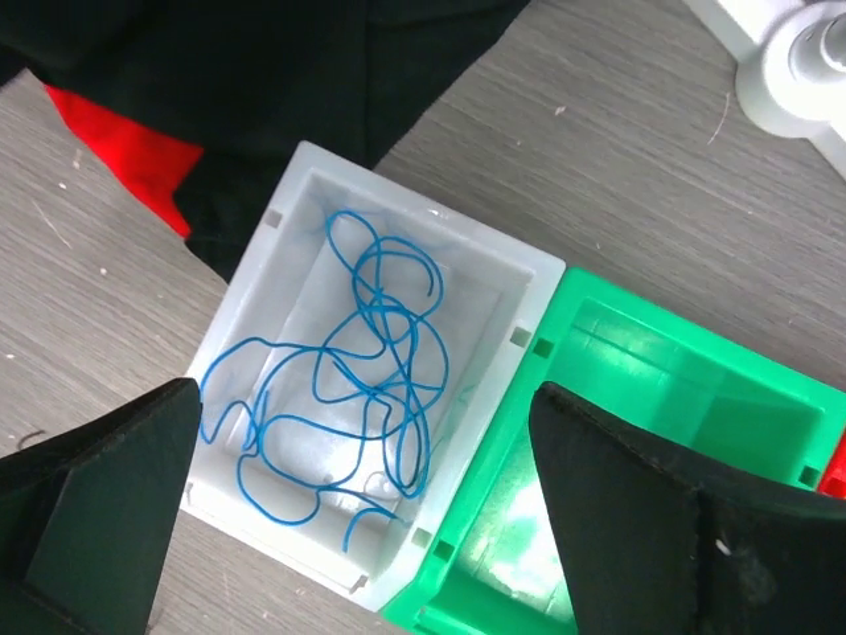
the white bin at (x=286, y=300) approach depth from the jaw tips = 4.2 in
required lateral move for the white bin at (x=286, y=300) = left
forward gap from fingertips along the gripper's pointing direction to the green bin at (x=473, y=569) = 0.4 in
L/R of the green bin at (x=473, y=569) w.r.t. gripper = right
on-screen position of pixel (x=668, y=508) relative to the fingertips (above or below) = below
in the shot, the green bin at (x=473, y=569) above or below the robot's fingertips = below
